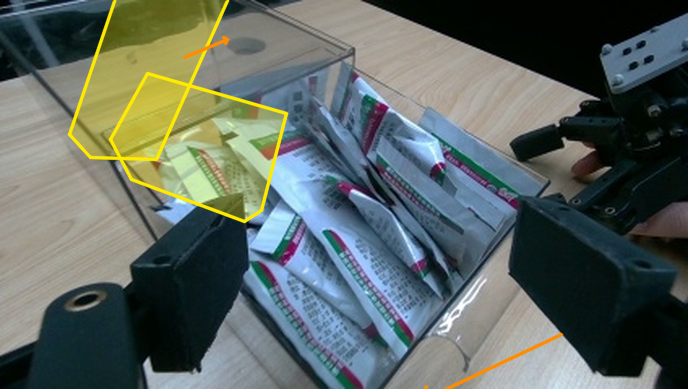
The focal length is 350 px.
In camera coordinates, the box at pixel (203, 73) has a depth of 35.5 cm.
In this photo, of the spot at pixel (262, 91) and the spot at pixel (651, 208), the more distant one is the spot at pixel (651, 208).
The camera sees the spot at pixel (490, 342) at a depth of 21.4 cm.
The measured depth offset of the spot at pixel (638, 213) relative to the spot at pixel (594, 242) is 14.7 cm.
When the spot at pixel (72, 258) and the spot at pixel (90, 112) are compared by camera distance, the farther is the spot at pixel (90, 112).
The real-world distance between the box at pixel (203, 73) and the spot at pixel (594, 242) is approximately 36.9 cm.
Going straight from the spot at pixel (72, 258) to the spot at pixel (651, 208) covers 37.7 cm.
